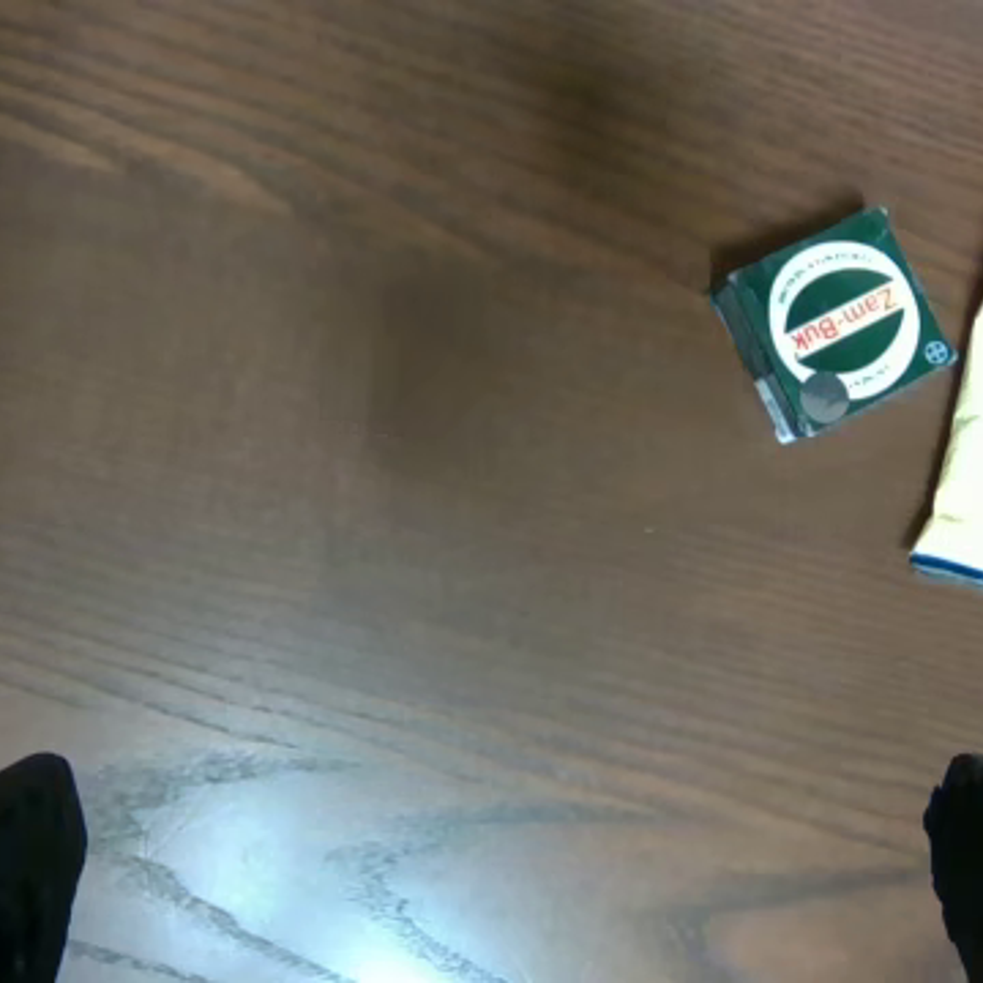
Prompt: Does the green pack measure less than 3 cm in width?
1: No
2: Yes
Response: 1

Prompt: For horizontal centring in the photo, must the green pack travel left or right?
1: right
2: left
Response: 2

